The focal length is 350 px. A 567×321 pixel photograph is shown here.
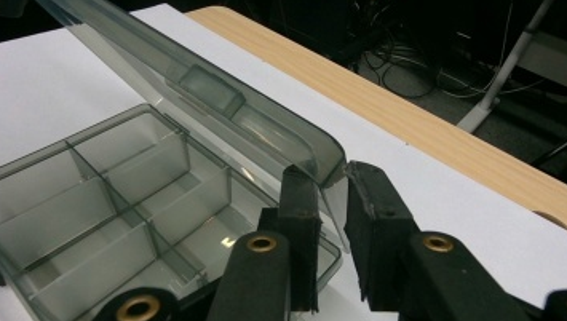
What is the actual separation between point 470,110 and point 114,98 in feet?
5.027

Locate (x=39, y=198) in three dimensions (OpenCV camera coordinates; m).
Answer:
(-0.171, 0.027, 0.251)

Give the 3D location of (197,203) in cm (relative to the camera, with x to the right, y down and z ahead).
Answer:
(-5.7, 2.9, 23.3)

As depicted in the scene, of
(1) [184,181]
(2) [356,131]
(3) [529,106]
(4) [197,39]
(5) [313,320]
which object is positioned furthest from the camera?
(3) [529,106]

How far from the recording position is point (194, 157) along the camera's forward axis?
0.891 feet

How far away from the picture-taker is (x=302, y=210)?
78 millimetres

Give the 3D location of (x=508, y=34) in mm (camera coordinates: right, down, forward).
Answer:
(939, -527, 1403)

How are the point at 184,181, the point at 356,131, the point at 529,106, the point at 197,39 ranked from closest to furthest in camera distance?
the point at 184,181 → the point at 356,131 → the point at 197,39 → the point at 529,106

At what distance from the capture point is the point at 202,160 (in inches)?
10.46

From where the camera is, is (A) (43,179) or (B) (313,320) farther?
(A) (43,179)

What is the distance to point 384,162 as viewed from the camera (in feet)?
1.041

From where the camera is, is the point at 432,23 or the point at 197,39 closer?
the point at 197,39

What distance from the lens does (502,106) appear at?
1.549 metres

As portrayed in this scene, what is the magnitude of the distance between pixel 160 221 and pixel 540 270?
27.2 centimetres

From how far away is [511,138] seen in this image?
1397mm

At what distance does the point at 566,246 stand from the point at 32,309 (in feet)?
1.167

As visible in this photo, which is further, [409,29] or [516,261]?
[409,29]

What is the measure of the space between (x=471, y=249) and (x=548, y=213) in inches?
5.11

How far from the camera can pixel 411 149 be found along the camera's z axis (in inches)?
13.06

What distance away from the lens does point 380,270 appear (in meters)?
0.076

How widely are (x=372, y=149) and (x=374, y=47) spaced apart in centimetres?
160.4

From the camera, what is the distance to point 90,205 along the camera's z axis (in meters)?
0.230

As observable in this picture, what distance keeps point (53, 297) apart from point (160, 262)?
0.205 ft
